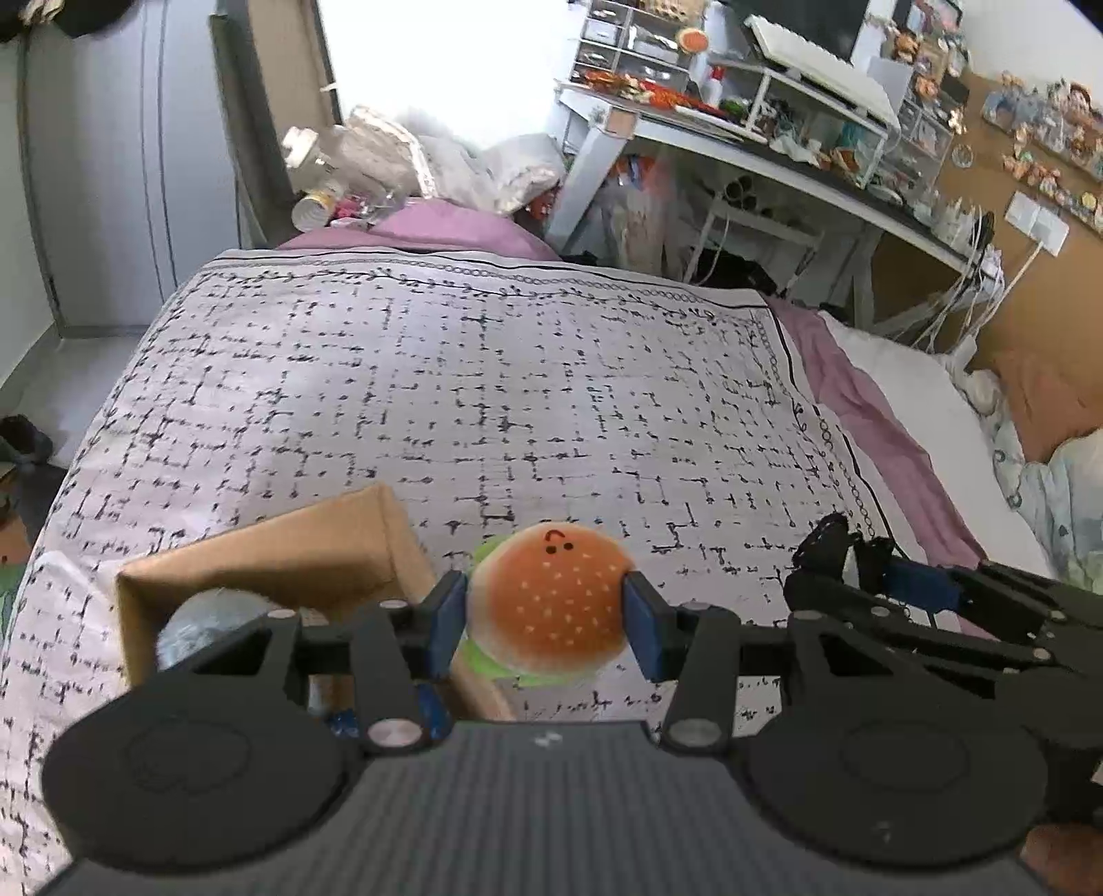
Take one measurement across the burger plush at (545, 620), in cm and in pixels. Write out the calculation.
Actual size ≈ 4.8 cm
Endpoints: (538, 682), (557, 522)
Apparent size = √((557 - 538)² + (682 - 522)²) = 161 px
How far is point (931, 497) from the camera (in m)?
0.457
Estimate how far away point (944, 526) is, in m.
0.430
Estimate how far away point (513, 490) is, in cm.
37.7
